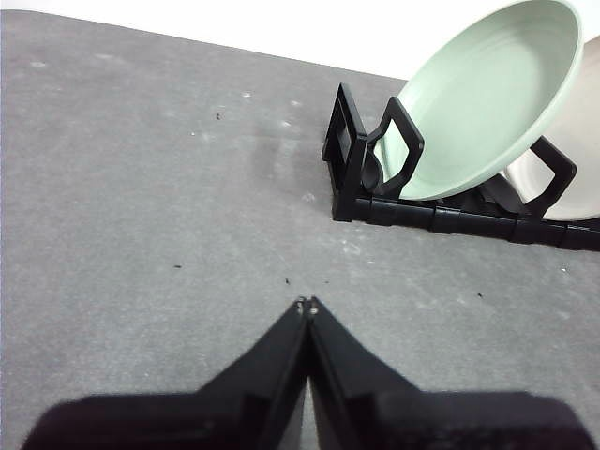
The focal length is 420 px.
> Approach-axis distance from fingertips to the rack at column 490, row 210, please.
about 255mm
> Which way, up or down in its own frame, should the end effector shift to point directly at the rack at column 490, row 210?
down
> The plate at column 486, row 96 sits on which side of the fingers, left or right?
right
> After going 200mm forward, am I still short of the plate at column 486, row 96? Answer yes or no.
yes
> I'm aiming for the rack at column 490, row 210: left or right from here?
right
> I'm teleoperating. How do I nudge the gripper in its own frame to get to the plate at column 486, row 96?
156mm right; 47mm up; 275mm forward
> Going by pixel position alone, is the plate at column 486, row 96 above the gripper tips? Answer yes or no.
yes
